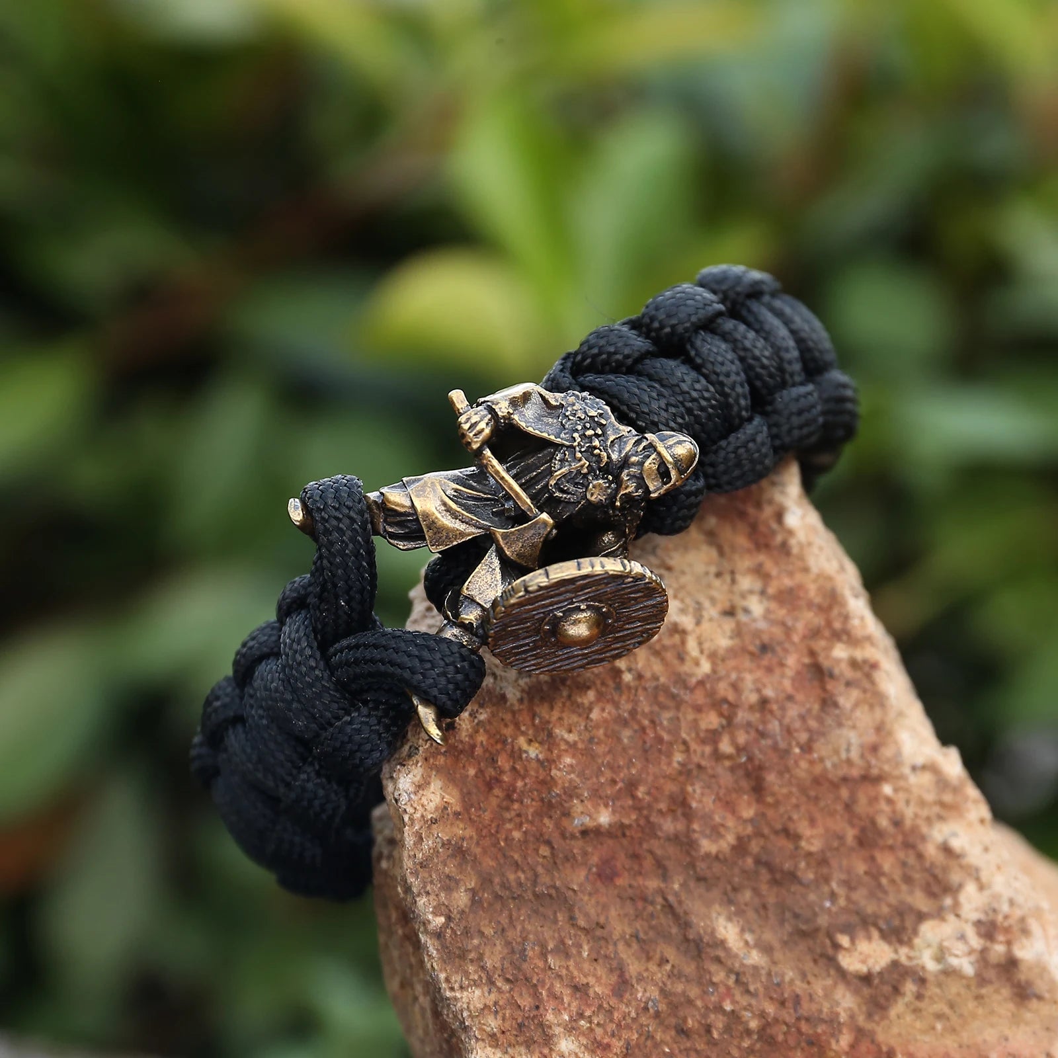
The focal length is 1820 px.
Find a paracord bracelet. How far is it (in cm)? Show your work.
Pixel: (509, 557)
Edges: (218, 805), (800, 303)
Span in pixels = √((800 − 218)² + (805 − 303)²) = 769 px
Real span ≈ 6.1 cm
Depth = focal length × real span / span in pixels = 1820 × 6.1 / 769 = 14.4 cm
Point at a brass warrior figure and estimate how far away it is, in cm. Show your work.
Pixel: (532, 491)
Edges: (389, 542), (688, 437)
Span in pixels = √((688 − 389)² + (542 − 437)²) = 317 px
Real span ≈ 2.5 cm
Depth = focal length × real span / span in pixels = 1820 × 2.5 / 317 = 14.4 cm
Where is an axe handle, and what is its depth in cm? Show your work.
Pixel: (494, 463)
Edges: (449, 393), (531, 518)
Span in pixels = √((531 − 449)² + (518 − 393)²) = 149 px
Real span ≈ 1.2 cm
Depth = focal length × real span / span in pixels = 1820 × 1.2 / 149 = 14.7 cm
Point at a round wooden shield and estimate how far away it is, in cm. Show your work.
Pixel: (576, 615)
Edges: (488, 636), (666, 594)
Span in pixels = √((666 − 488)² + (636 − 594)²) = 183 px
Real span ≈ 1.4 cm
Depth = focal length × real span / span in pixels = 1820 × 1.4 / 183 = 13.9 cm
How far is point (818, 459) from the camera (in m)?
0.164
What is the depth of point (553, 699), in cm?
14.7
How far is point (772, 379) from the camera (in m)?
0.154
